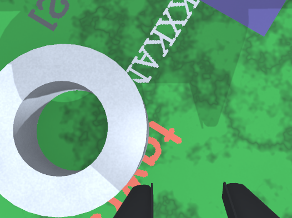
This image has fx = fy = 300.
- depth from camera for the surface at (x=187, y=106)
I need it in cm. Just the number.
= 11.7
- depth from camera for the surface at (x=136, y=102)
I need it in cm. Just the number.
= 9.9
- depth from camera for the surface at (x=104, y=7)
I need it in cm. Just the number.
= 12.3
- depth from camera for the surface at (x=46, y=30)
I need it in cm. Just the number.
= 12.3
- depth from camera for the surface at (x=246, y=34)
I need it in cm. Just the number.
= 11.9
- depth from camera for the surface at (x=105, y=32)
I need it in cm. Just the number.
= 12.2
